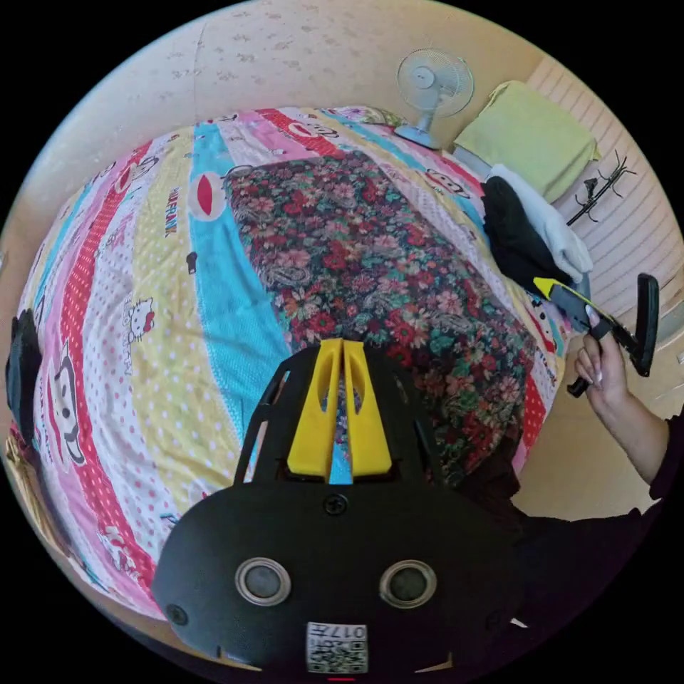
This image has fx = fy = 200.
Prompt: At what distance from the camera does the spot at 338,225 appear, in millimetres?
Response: ~275 millimetres

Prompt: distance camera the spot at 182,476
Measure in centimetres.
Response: ~14.4 centimetres

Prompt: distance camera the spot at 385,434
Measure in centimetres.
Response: ~7.2 centimetres

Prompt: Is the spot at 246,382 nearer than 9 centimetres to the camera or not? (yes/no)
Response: no

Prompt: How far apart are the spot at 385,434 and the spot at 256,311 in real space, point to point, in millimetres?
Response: ~213 millimetres

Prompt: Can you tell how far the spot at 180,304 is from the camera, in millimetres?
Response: ~204 millimetres

